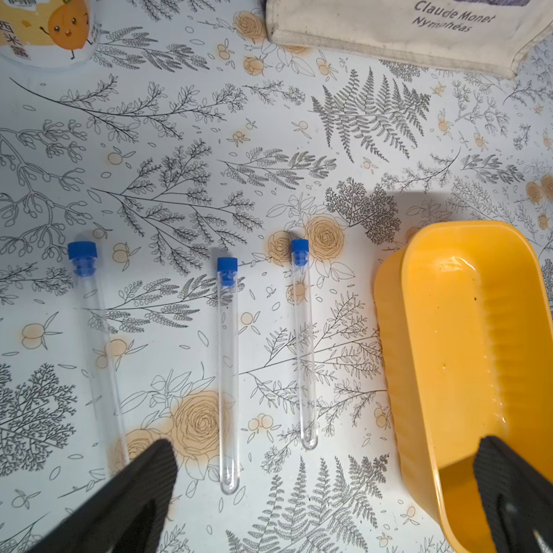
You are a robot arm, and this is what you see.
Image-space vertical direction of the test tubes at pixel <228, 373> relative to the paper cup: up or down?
Down.
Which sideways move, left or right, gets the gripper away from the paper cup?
Right.
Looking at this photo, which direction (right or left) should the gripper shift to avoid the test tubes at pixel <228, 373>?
Right.
